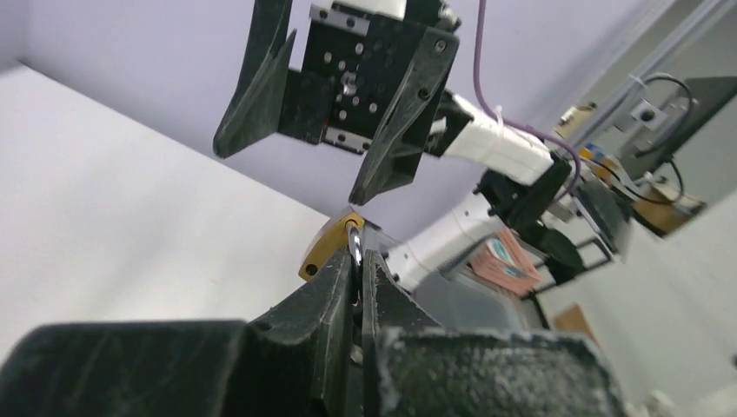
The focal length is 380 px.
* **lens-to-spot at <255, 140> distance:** 25.2 cm
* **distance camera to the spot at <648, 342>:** 214.7 cm
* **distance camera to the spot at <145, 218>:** 62.1 cm
